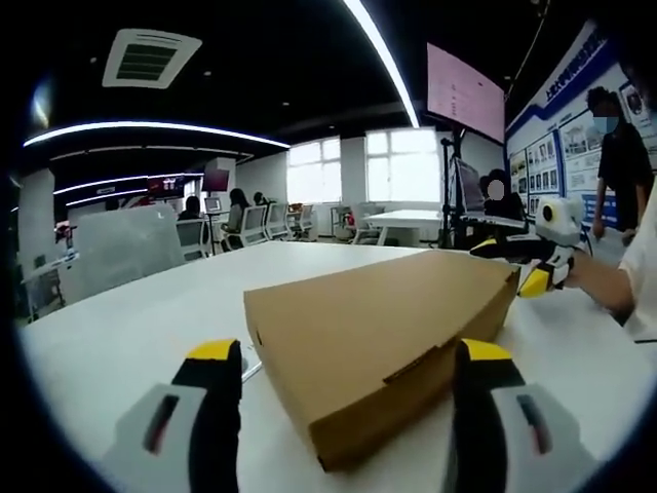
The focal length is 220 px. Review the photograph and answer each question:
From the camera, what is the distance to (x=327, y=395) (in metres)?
0.077

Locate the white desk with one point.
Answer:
(123, 329)

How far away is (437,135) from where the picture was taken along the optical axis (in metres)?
4.120

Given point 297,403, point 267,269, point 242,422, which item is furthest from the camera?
point 267,269

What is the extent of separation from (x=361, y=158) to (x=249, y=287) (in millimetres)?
4987

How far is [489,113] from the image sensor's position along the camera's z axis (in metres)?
0.739

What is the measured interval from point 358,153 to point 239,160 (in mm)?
3613

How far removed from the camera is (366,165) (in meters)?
4.866

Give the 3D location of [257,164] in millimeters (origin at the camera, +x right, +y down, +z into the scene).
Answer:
(-2574, -2498, 5677)

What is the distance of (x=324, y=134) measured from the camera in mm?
4960

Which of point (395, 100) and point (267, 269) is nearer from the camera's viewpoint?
point (267, 269)

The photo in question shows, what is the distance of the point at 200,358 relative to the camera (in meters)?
0.073

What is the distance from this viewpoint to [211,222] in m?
3.126

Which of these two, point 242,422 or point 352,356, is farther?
point 242,422

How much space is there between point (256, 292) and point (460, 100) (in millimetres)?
1016

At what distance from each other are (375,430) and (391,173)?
511.6 cm

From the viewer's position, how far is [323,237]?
5.098 m

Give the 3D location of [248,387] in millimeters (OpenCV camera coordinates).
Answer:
(-97, 140, 171)
